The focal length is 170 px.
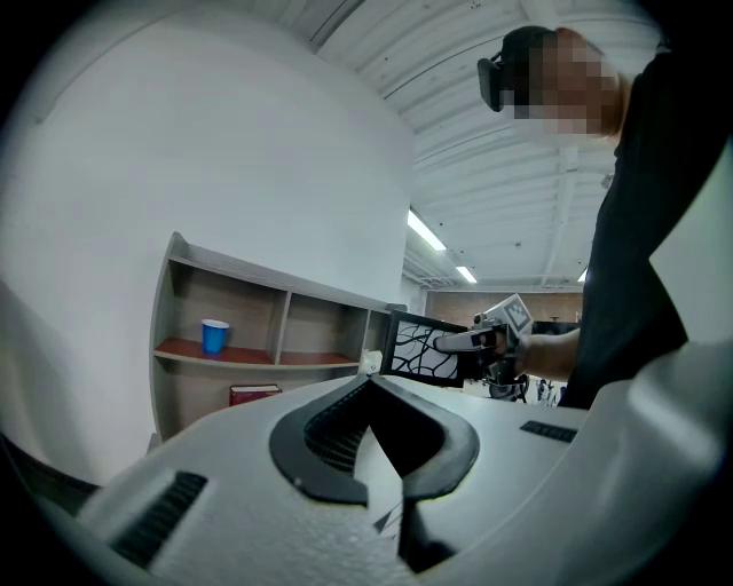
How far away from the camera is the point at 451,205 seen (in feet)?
7.173

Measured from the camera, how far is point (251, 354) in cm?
44.4

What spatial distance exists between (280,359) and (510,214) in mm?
3091

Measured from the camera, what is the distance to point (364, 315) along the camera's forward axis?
664mm

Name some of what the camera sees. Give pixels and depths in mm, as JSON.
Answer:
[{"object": "blue cup", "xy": [214, 337], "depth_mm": 344}]

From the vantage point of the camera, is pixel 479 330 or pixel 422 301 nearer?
pixel 479 330

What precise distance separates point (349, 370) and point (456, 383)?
475mm

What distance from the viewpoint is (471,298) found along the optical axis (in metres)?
4.974

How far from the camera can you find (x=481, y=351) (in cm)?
27.8

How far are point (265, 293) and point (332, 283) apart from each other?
0.880ft

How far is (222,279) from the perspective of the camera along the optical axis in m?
0.433

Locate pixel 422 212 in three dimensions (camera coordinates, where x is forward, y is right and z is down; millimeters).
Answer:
(2525, 873, -1245)

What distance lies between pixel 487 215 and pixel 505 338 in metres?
2.765

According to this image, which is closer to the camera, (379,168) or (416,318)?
(416,318)

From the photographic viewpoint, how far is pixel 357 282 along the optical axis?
0.795 m

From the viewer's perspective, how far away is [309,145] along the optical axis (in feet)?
1.975

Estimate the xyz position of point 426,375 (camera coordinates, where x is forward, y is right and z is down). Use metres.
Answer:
(0.261, 0.099, 0.142)

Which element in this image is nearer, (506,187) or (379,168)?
(379,168)
